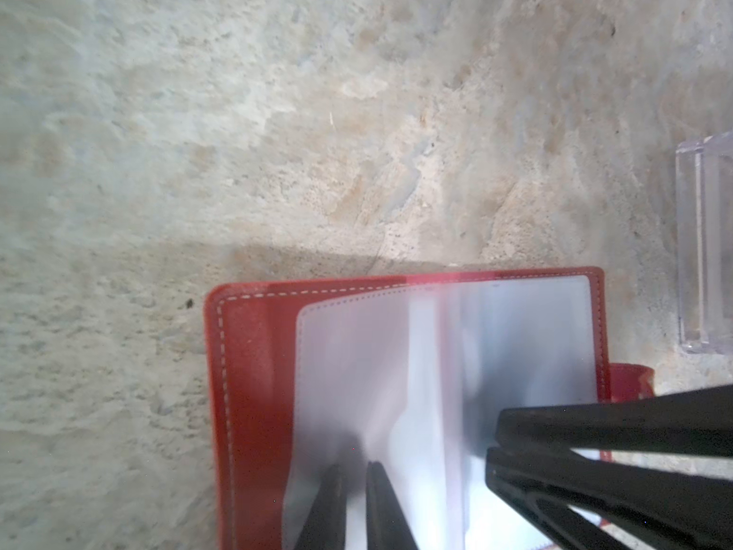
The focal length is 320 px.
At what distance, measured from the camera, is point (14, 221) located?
70mm

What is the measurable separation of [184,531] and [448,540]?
0.286ft

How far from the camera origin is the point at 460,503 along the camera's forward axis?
0.113 meters

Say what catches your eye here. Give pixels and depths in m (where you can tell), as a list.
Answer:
- clear acrylic stand [724, 250]
- marble table [163, 141]: 0.082 m

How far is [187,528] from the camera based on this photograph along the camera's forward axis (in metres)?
0.078

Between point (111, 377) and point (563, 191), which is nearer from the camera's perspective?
point (111, 377)

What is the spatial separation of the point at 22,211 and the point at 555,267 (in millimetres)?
170

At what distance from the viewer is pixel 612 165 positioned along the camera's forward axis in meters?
0.155

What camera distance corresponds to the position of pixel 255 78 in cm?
9.3

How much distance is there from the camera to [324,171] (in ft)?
0.325

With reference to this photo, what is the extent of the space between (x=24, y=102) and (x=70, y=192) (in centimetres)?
2.0

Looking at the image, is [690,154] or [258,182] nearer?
[258,182]

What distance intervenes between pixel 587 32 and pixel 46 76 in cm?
19.8

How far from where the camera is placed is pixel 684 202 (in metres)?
0.178

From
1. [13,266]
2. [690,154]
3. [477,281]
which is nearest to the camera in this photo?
[13,266]

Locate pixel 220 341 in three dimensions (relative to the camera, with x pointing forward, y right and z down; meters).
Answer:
(0.084, -0.040, 0.017)

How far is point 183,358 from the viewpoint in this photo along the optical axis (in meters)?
0.081

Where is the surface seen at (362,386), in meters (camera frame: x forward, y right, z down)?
(0.099, -0.002, 0.033)
